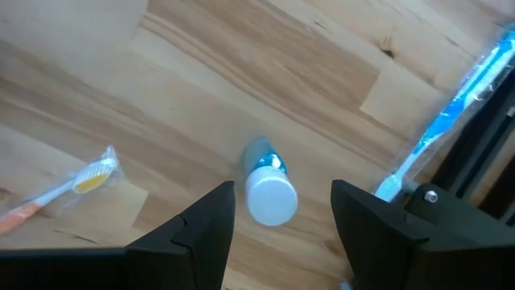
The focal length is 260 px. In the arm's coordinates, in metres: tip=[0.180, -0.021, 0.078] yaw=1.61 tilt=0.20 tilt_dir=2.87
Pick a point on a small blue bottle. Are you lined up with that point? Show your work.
Small blue bottle: at (267, 189)
Spot straight below the gripper: (287, 186)
Gap right in the image ≈ -0.008 m
Gap up in the image ≈ -0.001 m
Image right, in the arm's axes = (cos(yaw), sin(yaw)) = (cos(1.61), sin(1.61)) = (-0.039, 0.999)
Image up, in the arm's axes = (-sin(yaw), cos(yaw)) = (-0.999, -0.039)
Move = gap right × image right + gap up × image up = -0.008 × (-0.039, 0.999) + (-0.001) × (-0.999, -0.039) = (0.001, -0.008) m
Target = tip + move = (0.180, -0.021) + (0.001, -0.008) = (0.181, -0.029) m
Distance to move = √(0.001² + (-0.008)²) = 0.008 m
Lined up (within 0.02 m)? 0.008 < 0.02, so yes
